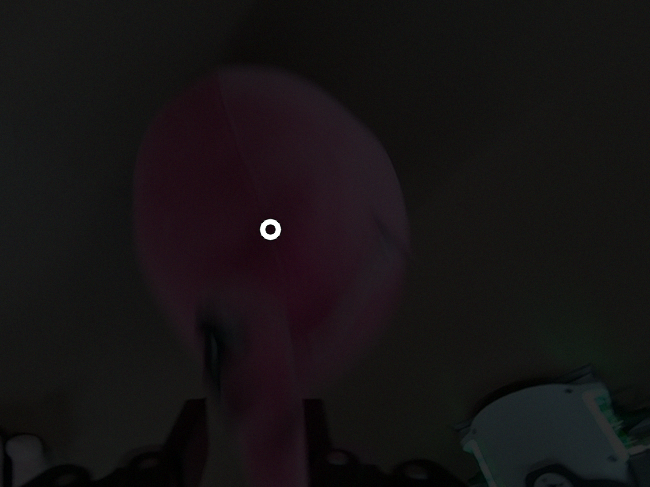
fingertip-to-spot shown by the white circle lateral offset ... Right by 0.006 m
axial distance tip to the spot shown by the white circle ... 0.042 m
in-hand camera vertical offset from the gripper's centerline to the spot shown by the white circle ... Up by 0.069 m
